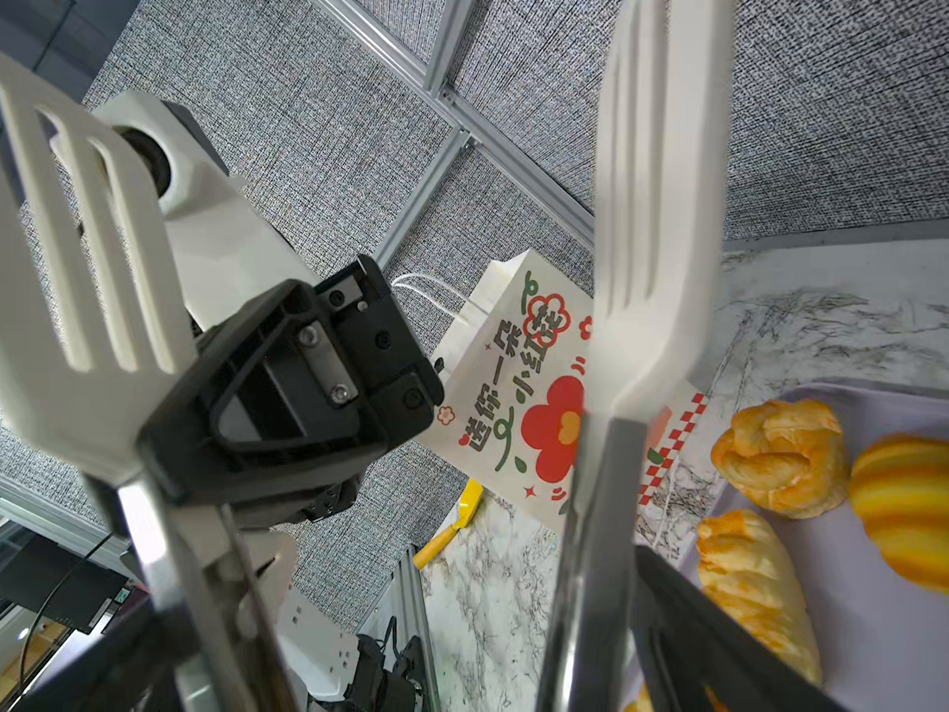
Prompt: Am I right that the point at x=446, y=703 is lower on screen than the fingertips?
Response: yes

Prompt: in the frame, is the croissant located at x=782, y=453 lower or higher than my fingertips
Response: higher

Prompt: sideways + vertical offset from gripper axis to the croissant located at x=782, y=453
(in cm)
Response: 27.1cm to the right, 12.1cm down

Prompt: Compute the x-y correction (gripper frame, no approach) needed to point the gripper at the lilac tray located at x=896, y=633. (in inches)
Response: 11.1in to the right, 6.7in down

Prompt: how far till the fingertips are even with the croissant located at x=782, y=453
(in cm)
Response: 18.3cm

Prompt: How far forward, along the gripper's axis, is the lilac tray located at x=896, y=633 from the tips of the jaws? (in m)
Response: 0.085m

